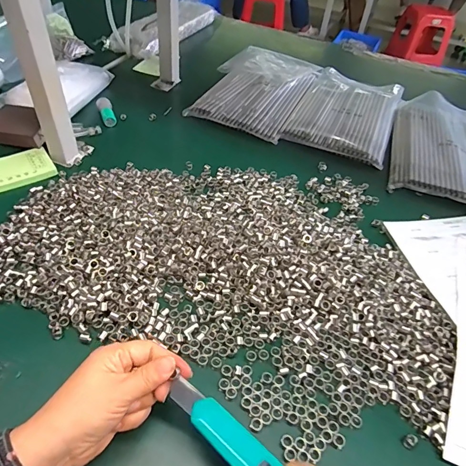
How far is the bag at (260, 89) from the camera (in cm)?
77.2
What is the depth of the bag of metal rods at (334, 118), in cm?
76.3
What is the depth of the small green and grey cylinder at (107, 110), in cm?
66.0
